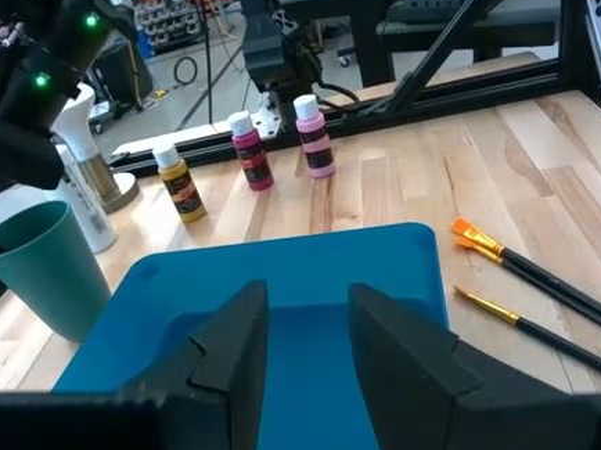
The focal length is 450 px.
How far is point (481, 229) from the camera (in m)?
0.40
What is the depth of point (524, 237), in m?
0.38
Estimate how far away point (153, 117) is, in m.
3.97
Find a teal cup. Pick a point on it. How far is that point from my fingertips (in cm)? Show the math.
Where the fingertips would meet: pixel (308, 299), depth ~ 11.0 cm
Teal cup: pixel (53, 284), depth ~ 38.5 cm
Forward = object depth - fingertip depth = 38.5 - 11.0 = 27.5 cm
Right of the fingertips ~ -19.4 cm
Down from the fingertips ~ 3.5 cm
Straight-line distance = sqrt(forward**2 + right**2 + down**2) = sqrt(27.5**2 + (-19.4)**2 + 3.5**2) = 33.8 cm
